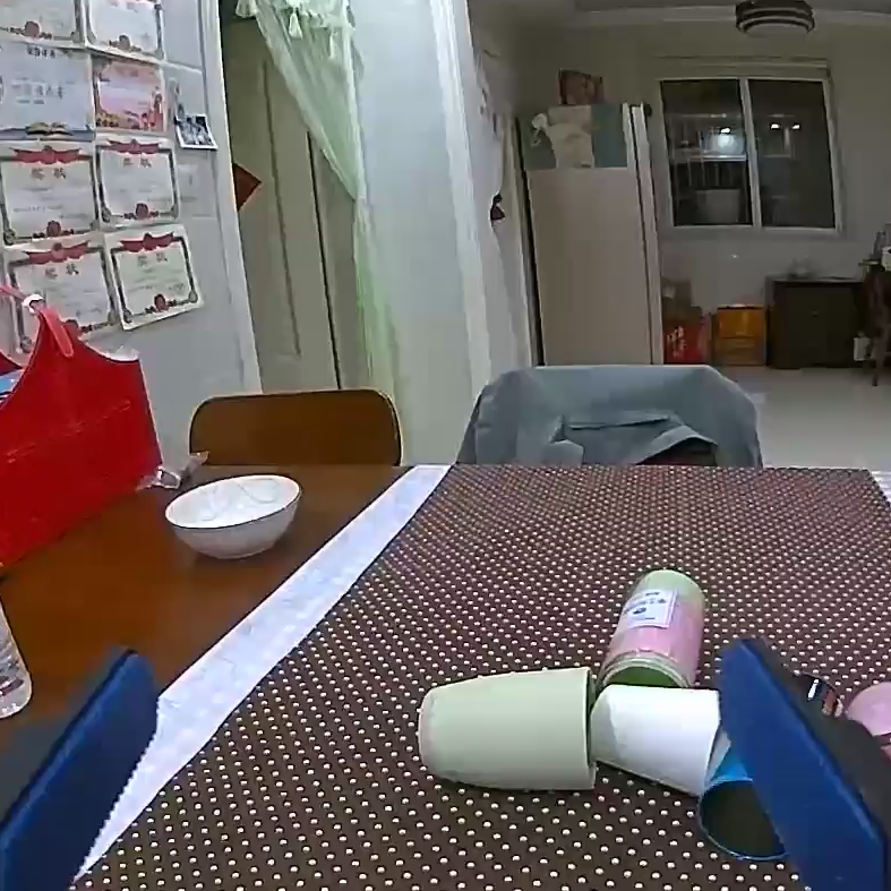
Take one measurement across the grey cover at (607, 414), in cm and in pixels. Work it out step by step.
Actual size: about 49.4 cm
Edges: (473, 413), (757, 417)
Size in pixels = sqrt((757 - 473)^2 + (417 - 413)^2) = 284 px
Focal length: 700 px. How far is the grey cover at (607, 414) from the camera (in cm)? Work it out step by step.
Distance = focal length * actual size / size in pixels = 700 * 49.4 / 284 = 121.8 cm
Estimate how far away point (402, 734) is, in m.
0.473
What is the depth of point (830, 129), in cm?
406.2
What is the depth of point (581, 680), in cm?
38.9
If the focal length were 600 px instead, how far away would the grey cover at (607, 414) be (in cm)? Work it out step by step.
Distance = focal length * actual size / size in pixels = 600 * 49.4 / 284 = 104.4 cm
